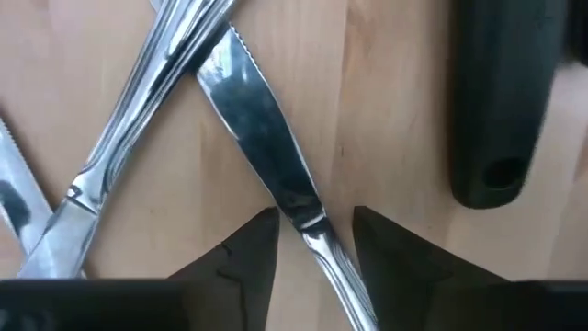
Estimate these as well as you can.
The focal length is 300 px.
Sliding the ladle at (501, 101) straight sideways in the image until it meets the serrated blade at (266, 157), which direction would it travel: right or left?
(A) left
(B) right
A
If you extend the line from the serrated blade at (266, 157) through the ladle at (501, 101) beyond the ladle at (501, 101), does it keep heading left or right horizontally?
(A) right
(B) left
A
If you read the image row by row starting at the top edge, which of the ladle at (501, 101) or the serrated blade at (266, 157) comes up first?
(A) the ladle
(B) the serrated blade
A
Trimming the image from the bottom edge upward, which of the ladle at (501, 101) or the serrated blade at (266, 157) stays visible longer?
(A) the serrated blade
(B) the ladle
B
